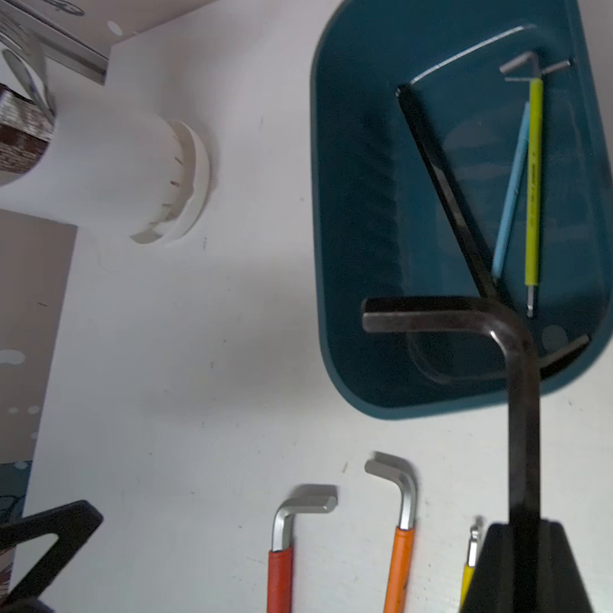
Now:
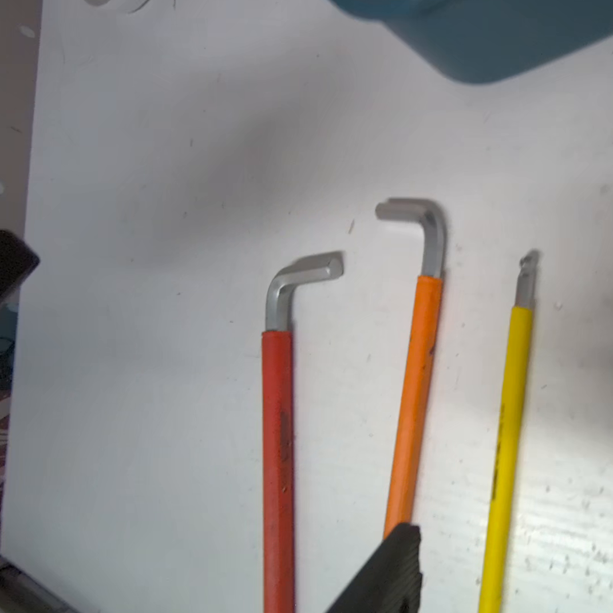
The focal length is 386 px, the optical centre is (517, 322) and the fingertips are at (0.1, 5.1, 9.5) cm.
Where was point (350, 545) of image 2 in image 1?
out of view
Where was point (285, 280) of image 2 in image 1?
[288, 510]
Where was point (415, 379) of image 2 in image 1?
[391, 611]
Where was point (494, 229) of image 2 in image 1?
[453, 492]
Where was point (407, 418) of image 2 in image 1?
out of view
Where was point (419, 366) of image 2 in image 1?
[395, 600]
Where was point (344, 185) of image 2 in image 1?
[339, 419]
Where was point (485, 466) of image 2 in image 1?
out of view
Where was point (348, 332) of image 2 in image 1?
[340, 555]
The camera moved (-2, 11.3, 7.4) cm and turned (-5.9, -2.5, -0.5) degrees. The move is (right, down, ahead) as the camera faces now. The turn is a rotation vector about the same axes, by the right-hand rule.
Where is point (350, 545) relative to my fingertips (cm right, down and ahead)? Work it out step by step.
Same point in image 1: out of view, so can't triangulate
Depth by eye ≈ 19.8 cm
Right of the camera ≈ -8.6 cm
Down from the camera ≈ 10.7 cm
From the fingertips = (right, down, depth) − fingertips = (-8.6, 10.7, 19.8) − (0.1, 5.1, 9.5) = (-8.7, 5.6, 10.3) cm
Between the fingers? no
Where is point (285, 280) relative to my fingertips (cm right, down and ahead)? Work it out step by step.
Same point in image 1: (288, 510)
Lens distortion: small, but non-square pixels can throw off triangulation
Depth by eye ≈ 21.3 cm
Right of the camera = (x − centre x) × depth / focal length = (285 − 517) × 21.3 / 386 = -12.8 cm
Down from the camera = (y − centre y) × depth / focal length = (280 − 322) × 21.3 / 386 = -2.3 cm
From the fingertips = (right, down, depth) − fingertips = (-12.8, -2.3, 21.3) − (0.1, 5.1, 9.5) = (-12.9, -7.4, 11.8) cm
Between the fingers? no
